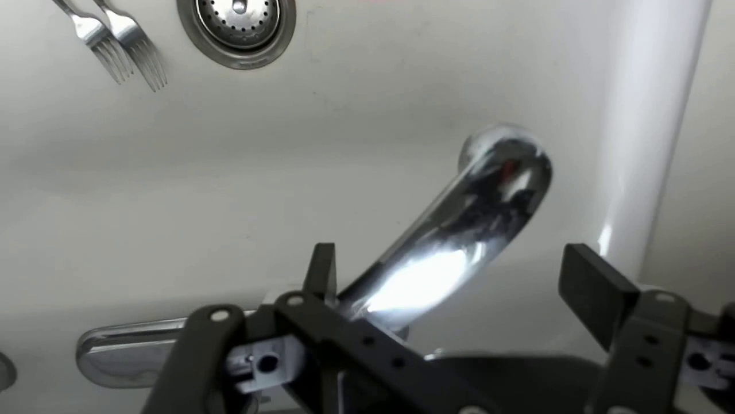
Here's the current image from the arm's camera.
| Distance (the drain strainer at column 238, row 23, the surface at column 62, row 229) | 11 inches |
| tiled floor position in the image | Not in view |
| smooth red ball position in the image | Not in frame |
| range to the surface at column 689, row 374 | 4 inches |
